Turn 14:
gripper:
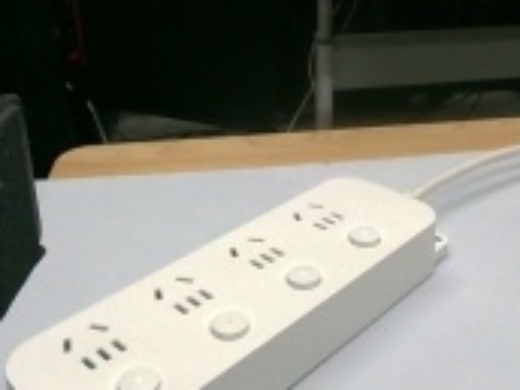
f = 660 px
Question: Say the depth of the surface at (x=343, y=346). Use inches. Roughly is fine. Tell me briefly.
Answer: Approximately 11 inches.

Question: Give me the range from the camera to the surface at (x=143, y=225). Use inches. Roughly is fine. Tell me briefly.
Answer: It's 15 inches away.

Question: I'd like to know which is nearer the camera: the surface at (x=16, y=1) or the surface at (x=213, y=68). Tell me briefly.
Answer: The surface at (x=16, y=1), it seems.

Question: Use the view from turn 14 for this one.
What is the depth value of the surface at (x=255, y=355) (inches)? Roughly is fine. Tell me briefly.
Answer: Roughly 10 inches.

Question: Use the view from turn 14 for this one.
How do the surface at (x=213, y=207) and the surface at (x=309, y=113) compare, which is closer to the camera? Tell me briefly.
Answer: The surface at (x=213, y=207) is closer to the camera.

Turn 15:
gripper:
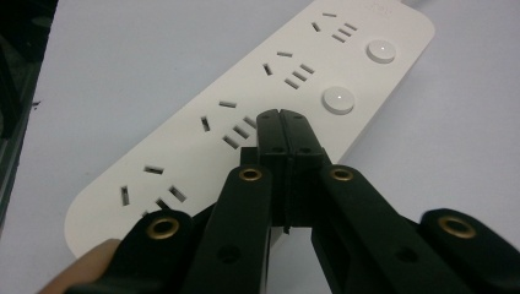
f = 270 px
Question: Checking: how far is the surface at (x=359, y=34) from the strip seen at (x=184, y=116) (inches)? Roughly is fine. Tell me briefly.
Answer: Best guess: 4 inches.

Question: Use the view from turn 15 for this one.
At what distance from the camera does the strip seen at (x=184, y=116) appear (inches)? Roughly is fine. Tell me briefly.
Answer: That's 5 inches.

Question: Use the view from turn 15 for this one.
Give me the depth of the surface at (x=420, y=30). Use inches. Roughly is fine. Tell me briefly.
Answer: The surface at (x=420, y=30) sits about 6 inches away.

